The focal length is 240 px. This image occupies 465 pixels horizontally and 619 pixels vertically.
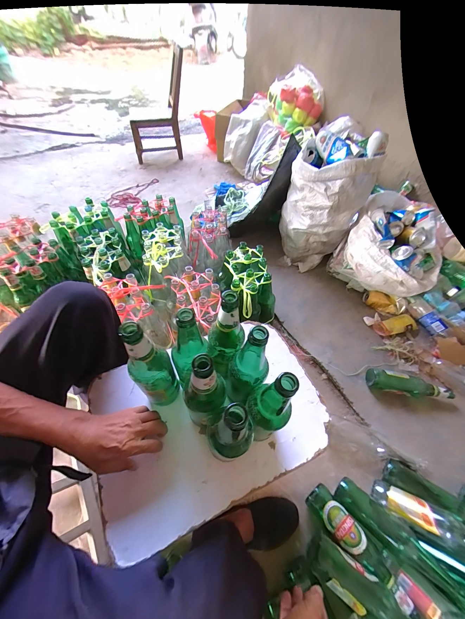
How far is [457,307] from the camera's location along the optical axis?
0.885 m

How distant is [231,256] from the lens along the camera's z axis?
0.805 m

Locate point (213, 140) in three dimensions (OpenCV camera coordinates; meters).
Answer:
(-0.154, -1.357, 1.895)

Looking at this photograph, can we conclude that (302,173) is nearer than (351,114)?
Yes

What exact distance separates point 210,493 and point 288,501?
313 millimetres

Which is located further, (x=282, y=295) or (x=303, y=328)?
(x=282, y=295)

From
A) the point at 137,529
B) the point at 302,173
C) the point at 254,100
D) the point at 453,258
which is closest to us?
the point at 137,529

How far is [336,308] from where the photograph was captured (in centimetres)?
99.0

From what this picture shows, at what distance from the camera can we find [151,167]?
1610 millimetres

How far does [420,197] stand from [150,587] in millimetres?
1662

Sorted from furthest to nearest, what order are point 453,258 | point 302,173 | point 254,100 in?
point 254,100 > point 453,258 > point 302,173

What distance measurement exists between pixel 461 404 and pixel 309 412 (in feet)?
2.064

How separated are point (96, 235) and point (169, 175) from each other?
1053mm

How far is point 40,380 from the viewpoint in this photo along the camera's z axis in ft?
1.349

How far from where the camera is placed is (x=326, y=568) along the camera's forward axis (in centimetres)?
47.2

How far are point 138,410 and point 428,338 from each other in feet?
3.299

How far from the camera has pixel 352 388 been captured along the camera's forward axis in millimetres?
774

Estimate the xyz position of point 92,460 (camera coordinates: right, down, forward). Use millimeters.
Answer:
(-220, 238, 371)

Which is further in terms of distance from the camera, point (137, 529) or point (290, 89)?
point (290, 89)

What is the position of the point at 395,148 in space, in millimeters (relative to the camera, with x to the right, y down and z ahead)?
(848, -837, 1228)

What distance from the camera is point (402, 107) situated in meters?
1.139

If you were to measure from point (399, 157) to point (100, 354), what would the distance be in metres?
1.630

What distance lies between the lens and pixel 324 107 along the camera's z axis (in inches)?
56.39
